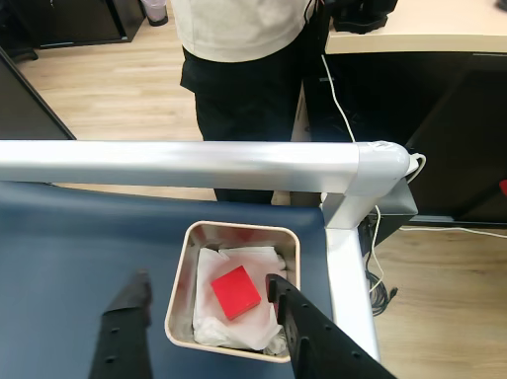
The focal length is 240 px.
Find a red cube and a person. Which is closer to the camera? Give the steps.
Red cube: pixel (236, 292), depth ≈ 17.2 cm
Person: pixel (240, 29), depth ≈ 42.0 cm
Comparison: 17.2 < 42.0
Closer: red cube
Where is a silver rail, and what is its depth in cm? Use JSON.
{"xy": [162, 164], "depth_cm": 18.4}
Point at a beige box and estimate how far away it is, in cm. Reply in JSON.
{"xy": [177, 303], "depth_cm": 15.8}
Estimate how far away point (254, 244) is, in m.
0.191
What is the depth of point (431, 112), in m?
0.587
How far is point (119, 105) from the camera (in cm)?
164.4
